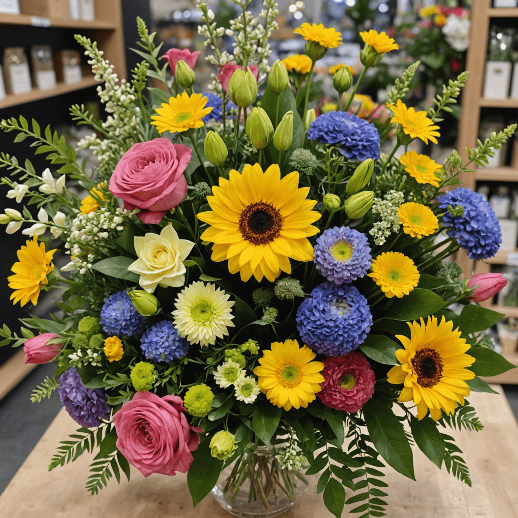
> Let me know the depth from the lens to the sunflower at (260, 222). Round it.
80 centimeters
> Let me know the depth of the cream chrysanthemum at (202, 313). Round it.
80 centimeters
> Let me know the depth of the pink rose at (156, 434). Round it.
80 centimeters
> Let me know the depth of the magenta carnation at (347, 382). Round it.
81 centimeters
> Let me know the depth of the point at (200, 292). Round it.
81 centimeters
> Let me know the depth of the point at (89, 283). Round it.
90 centimeters
